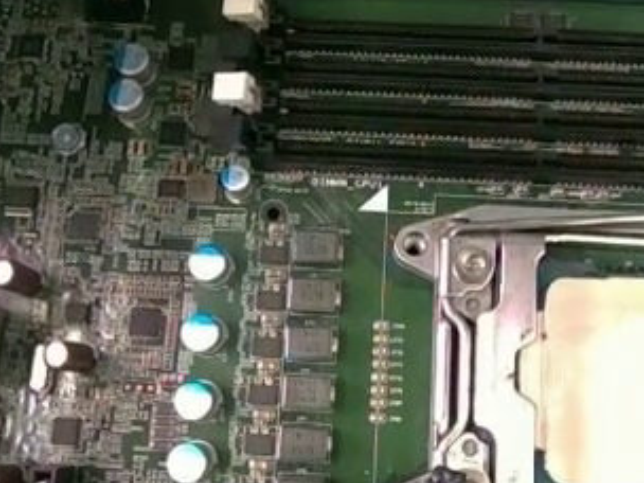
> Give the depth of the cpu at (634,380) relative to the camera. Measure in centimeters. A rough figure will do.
17 centimeters
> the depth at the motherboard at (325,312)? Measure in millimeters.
185 millimeters
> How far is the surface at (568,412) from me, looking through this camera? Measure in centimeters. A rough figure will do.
17 centimeters
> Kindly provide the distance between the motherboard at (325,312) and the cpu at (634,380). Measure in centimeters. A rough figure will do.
7 centimeters
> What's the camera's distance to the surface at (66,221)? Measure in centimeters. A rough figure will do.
20 centimeters
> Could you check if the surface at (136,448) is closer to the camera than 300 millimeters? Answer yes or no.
Yes
